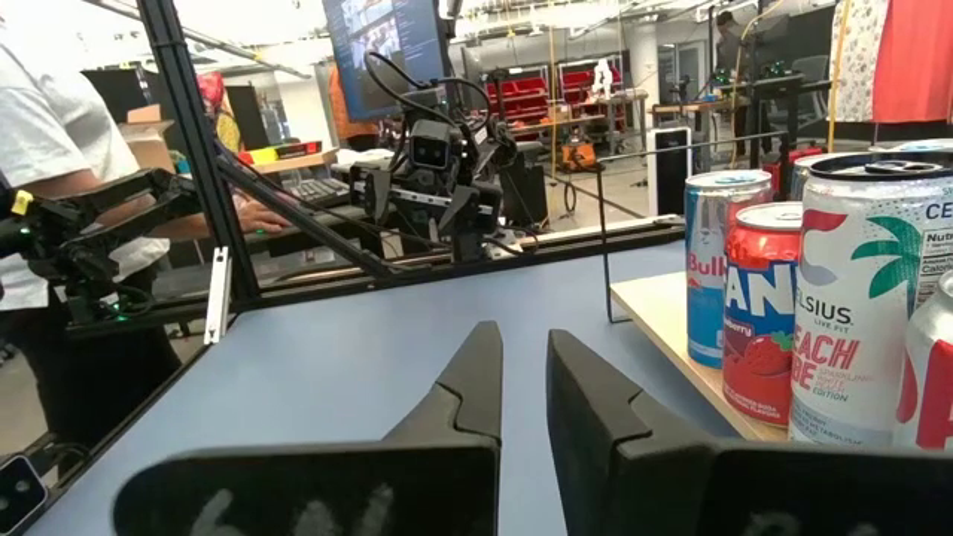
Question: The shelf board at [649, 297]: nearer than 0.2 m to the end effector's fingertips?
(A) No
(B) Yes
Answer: A

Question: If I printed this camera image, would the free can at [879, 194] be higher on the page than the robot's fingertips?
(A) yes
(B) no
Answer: A

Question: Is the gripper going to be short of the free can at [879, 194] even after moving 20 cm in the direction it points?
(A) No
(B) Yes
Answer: A

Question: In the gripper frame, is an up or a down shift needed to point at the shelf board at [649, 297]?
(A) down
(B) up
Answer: A

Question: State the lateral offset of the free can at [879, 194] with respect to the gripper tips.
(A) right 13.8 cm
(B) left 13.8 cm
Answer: A

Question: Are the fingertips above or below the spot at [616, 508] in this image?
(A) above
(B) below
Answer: A

